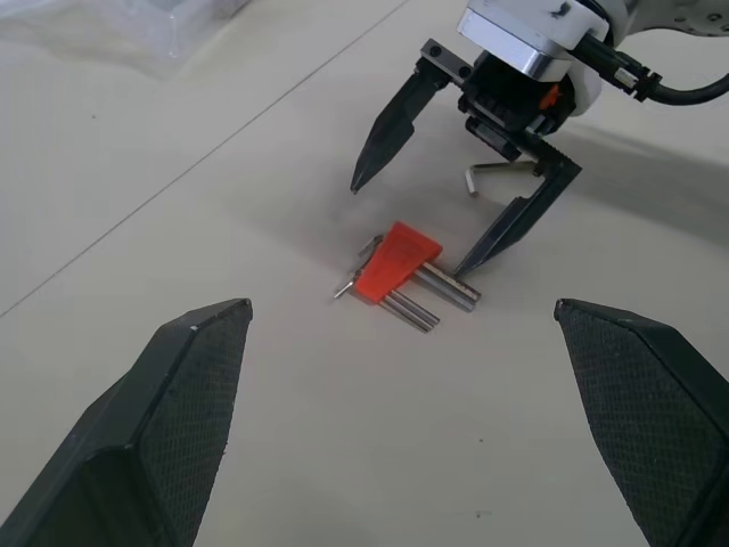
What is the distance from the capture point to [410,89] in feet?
0.795

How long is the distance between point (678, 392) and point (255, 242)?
8.90 inches

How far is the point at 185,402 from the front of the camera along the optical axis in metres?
0.069

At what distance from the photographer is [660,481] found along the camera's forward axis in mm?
69

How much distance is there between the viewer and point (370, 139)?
0.830 feet

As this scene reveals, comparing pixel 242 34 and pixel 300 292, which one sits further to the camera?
pixel 242 34

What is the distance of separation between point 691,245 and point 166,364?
0.921 feet

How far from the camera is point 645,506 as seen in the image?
0.072m

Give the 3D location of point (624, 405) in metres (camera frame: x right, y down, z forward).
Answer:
(0.045, 0.022, 0.078)

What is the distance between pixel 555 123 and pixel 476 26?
6.7cm

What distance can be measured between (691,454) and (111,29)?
483 millimetres

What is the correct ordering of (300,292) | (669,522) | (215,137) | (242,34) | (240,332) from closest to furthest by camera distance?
(669,522) → (240,332) → (300,292) → (215,137) → (242,34)

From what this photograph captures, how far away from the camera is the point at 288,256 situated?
0.828ft

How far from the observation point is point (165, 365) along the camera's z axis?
68 millimetres

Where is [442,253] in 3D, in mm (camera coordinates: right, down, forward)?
(43, -14, 250)

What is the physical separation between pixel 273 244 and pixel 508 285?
131 millimetres

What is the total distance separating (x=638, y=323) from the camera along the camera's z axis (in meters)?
0.079

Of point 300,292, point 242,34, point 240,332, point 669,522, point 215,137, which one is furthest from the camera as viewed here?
point 242,34

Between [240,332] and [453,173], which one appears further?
[453,173]

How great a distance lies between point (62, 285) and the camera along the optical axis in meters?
0.246

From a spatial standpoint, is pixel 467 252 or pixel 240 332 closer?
pixel 240 332

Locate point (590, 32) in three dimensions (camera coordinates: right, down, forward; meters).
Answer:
(0.087, -0.095, 0.171)
